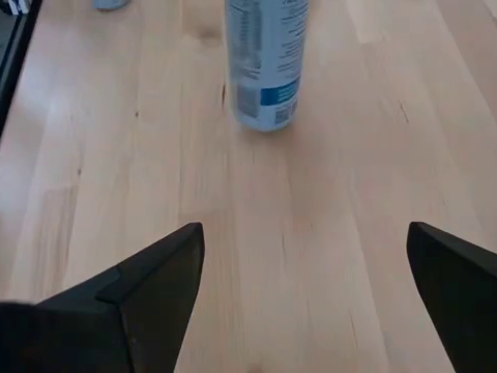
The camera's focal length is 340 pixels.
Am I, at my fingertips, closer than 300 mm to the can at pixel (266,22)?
yes
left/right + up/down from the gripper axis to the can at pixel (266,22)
15 mm left, then 77 mm up
